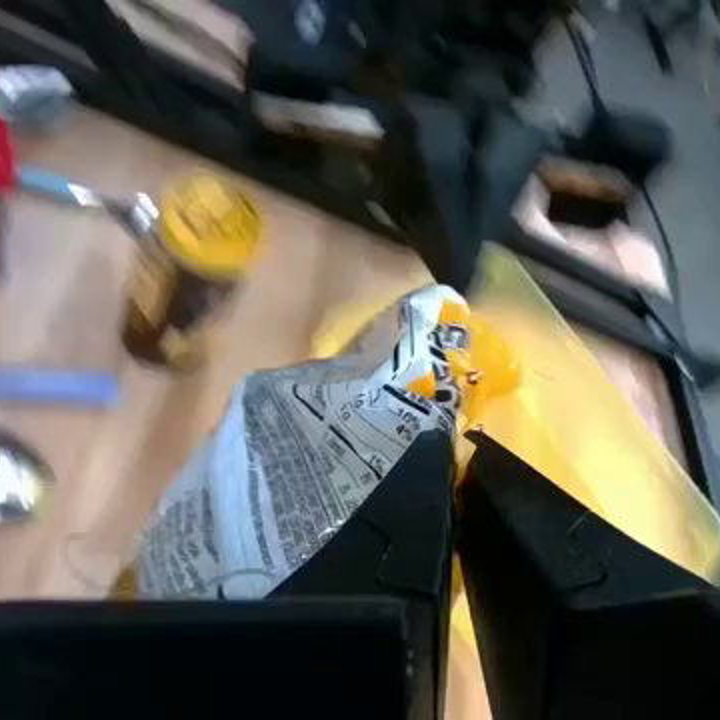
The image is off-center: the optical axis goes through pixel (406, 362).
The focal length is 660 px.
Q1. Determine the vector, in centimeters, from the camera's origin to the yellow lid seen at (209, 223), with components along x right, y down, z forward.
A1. (-8.6, -5.9, 28.9)

